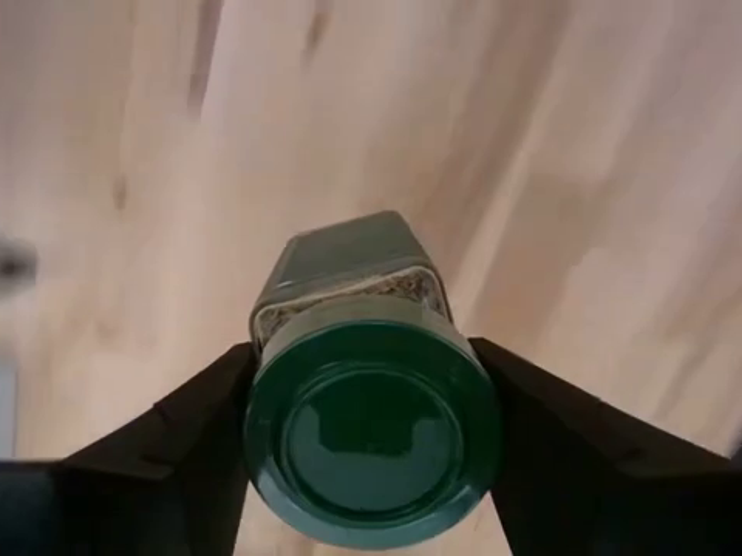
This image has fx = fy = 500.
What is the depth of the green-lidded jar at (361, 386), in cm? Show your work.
Real size ≈ 3.8 cm
Edge pixels: (246, 418), (474, 357)
Apparent size = √((474 − 246)² + (418 − 357)²) = 236 px
Depth = focal length × real size ÷ apparent size = 500 × 3.8 ÷ 236 = 8.1 cm
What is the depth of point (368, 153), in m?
0.270
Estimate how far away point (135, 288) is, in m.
0.310
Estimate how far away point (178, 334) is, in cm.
31.7
